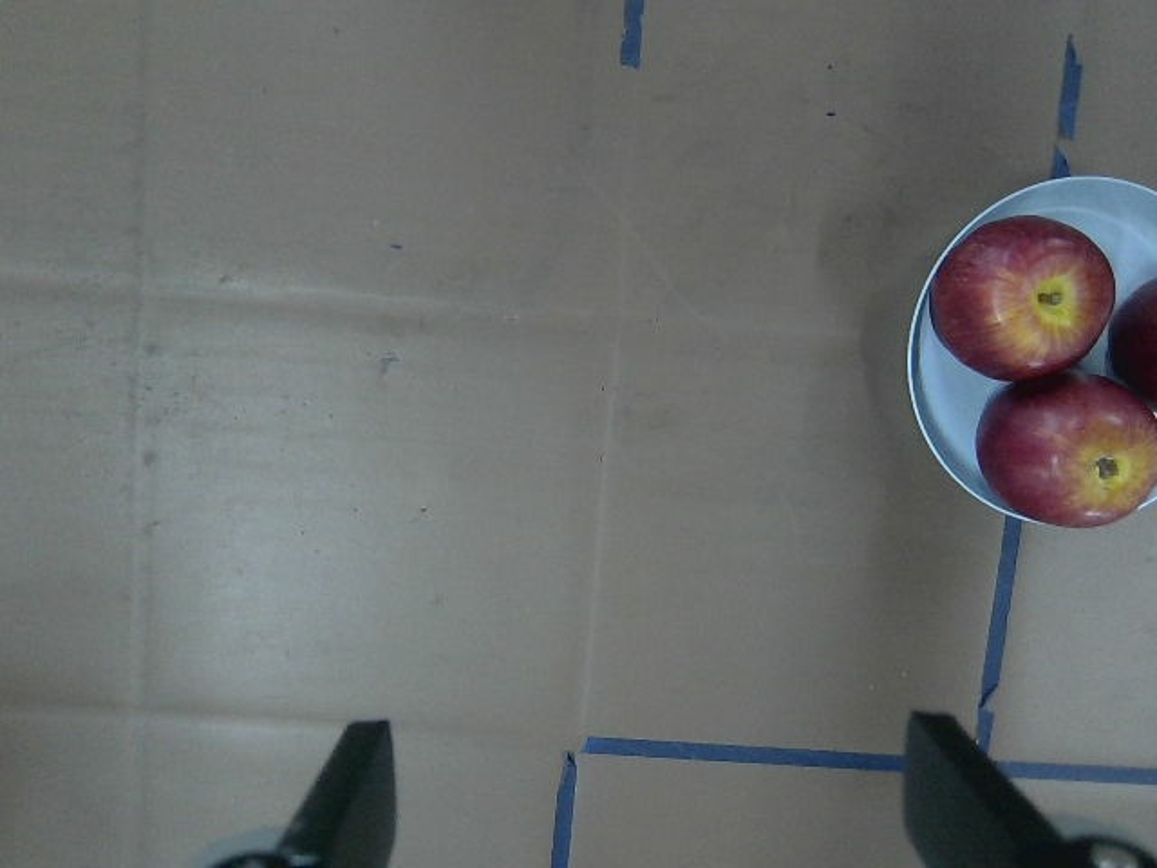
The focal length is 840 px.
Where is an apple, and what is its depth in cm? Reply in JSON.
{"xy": [1022, 293], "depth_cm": 38.7}
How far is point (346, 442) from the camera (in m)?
0.454
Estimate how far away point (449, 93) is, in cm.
43.8
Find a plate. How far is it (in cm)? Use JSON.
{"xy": [1110, 208], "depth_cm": 44.6}
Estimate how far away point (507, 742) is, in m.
0.475
